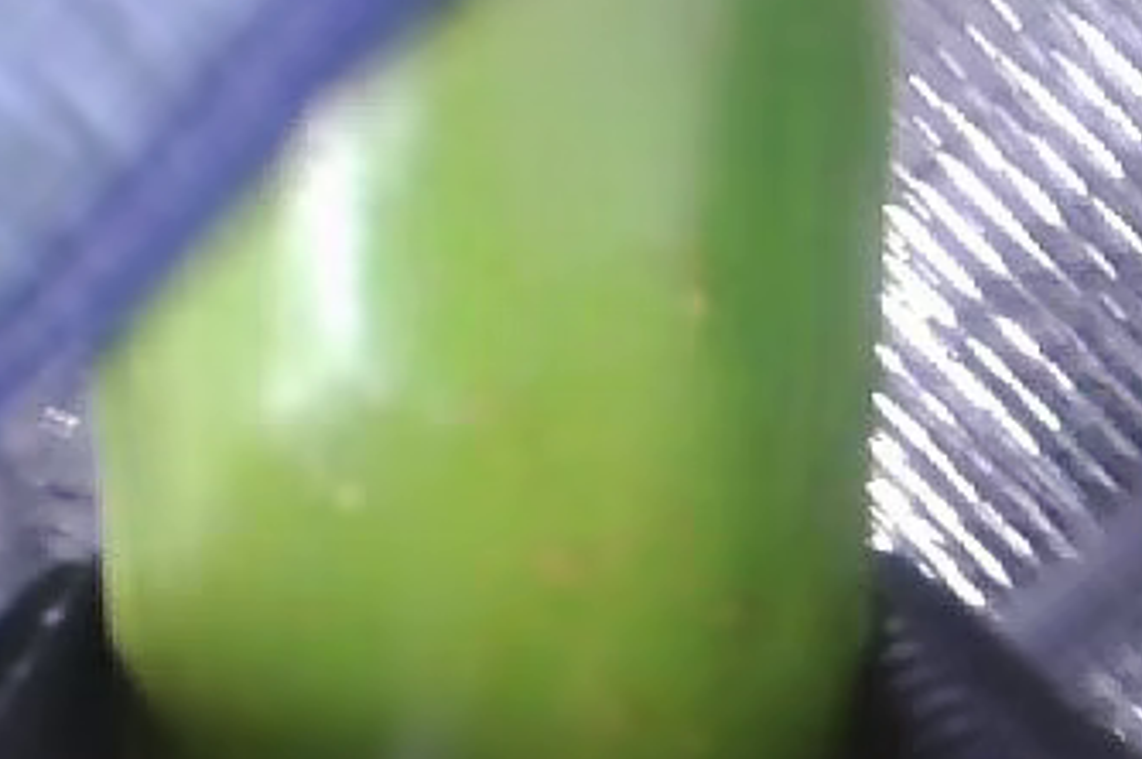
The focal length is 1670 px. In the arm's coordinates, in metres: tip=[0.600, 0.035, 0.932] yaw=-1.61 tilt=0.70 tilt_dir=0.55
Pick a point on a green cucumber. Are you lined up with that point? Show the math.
Green cucumber: at (511, 511)
Spot straight below the gripper: (466, 659)
Gap right in the picture ≈ 0.014 m
Gap up in the picture ≈ 0.010 m
Picture right, in the arm's axes = (cos(yaw), sin(yaw)) = (cos(-1.61), sin(-1.61)) = (-0.039, -0.999)
Picture up, in the arm's axes = (-sin(yaw), cos(yaw)) = (0.999, -0.039)
Move = gap right × picture right + gap up × picture up = 0.014 × (-0.039, -0.999) + 0.010 × (0.999, -0.039) = (0.009, -0.014) m
Goal = tip + move = (0.600, 0.035) + (0.009, -0.014) = (0.609, 0.021) m
Distance to move = √(0.009² + (-0.014)²) = 0.017 m
Lined up (within 0.02 m)? 0.017 < 0.02, so yes
